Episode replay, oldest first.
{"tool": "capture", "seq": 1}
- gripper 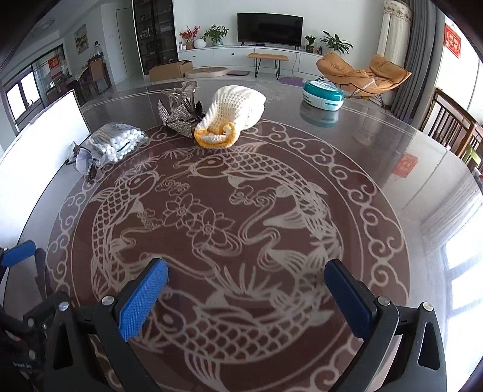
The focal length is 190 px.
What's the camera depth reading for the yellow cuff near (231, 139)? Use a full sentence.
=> The camera sees the yellow cuff near (231, 139) at a depth of 161 mm.
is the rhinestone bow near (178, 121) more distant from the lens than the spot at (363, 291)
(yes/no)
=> Yes.
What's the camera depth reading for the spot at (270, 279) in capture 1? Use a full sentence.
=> The spot at (270, 279) in capture 1 lies at roughly 109 mm from the camera.
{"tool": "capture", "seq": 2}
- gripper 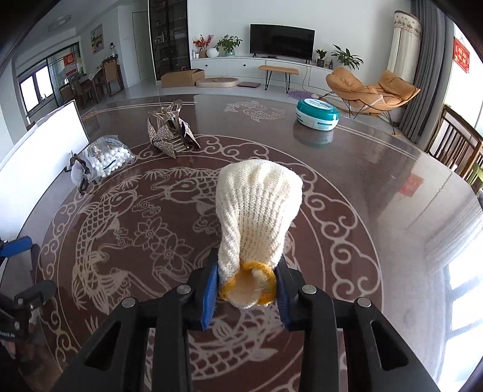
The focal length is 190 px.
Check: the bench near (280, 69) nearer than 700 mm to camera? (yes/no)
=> No.
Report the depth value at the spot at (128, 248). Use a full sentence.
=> The spot at (128, 248) appears at a camera distance of 128 mm.
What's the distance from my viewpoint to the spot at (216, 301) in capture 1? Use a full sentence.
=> The camera depth at the spot at (216, 301) in capture 1 is 101 mm.
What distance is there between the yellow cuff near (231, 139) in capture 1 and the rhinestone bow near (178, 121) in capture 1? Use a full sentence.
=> In the real scene, the yellow cuff near (231, 139) in capture 1 and the rhinestone bow near (178, 121) in capture 1 are separated by 81 mm, point to point.
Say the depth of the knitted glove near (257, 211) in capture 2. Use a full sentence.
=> Looking through the camera, the knitted glove near (257, 211) in capture 2 is about 99 mm away.
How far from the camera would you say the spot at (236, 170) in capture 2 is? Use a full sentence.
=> Seen from the camera, the spot at (236, 170) in capture 2 lies at a depth of 114 mm.
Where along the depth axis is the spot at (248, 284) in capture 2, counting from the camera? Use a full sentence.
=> The spot at (248, 284) in capture 2 sits 90 mm from the camera.
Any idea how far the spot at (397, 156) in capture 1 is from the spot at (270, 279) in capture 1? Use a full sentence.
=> The vector from the spot at (397, 156) in capture 1 to the spot at (270, 279) in capture 1 has a length of 251 mm.
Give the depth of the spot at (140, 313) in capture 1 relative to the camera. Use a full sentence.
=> Along the camera's viewing axis, the spot at (140, 313) in capture 1 is 68 mm out.
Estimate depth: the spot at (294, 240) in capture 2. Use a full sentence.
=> The range from the camera to the spot at (294, 240) in capture 2 is 137 mm.
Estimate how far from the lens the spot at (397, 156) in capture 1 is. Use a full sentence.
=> The picture puts the spot at (397, 156) in capture 1 at a depth of 193 mm.
